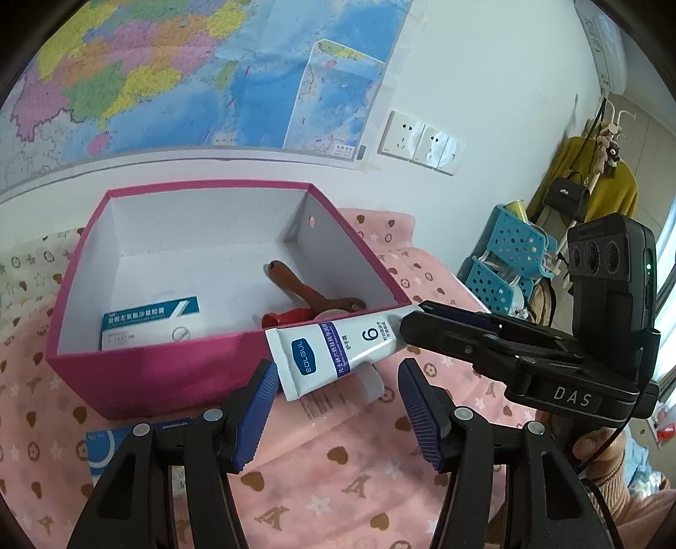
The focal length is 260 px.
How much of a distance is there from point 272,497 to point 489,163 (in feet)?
2.745

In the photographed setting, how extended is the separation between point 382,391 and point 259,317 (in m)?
0.160

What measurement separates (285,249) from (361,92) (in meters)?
0.287

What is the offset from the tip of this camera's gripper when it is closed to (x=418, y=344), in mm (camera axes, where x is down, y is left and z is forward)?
(-9, -42, 2)

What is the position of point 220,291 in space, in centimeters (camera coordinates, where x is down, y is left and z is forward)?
(-0.7, 14.7, 29.9)

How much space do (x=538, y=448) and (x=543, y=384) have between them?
0.040m

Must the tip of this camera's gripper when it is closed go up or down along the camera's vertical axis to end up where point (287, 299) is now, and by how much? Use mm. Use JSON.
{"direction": "up", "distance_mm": 31}

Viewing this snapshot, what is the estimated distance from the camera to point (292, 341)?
12.7 centimetres

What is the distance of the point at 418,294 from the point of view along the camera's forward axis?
42.6cm

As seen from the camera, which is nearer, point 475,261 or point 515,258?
point 515,258

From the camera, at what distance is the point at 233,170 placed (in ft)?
1.062

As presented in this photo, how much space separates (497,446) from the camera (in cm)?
6.2

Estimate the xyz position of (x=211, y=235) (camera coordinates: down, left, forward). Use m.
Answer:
(-0.089, 0.184, 0.337)

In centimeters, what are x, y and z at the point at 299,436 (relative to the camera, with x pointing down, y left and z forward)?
(11.8, 3.4, 19.5)

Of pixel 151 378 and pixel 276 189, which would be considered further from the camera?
pixel 276 189

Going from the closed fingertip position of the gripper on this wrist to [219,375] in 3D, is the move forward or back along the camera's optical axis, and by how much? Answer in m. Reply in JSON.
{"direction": "forward", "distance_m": 0.038}

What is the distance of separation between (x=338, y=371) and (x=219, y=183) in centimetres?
28.9

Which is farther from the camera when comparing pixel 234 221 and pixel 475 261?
pixel 475 261

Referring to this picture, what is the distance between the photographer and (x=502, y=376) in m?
0.094

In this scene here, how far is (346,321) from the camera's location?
14.0 cm

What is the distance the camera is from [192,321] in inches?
9.24

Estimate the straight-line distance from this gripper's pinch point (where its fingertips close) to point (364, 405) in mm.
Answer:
128

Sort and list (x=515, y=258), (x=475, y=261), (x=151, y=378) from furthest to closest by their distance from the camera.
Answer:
(x=475, y=261) > (x=515, y=258) > (x=151, y=378)

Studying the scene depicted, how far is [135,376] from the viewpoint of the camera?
0.416 feet

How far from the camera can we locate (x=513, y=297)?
766mm

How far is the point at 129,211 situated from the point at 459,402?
0.487 metres

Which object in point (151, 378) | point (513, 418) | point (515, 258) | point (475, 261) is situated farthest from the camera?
point (475, 261)
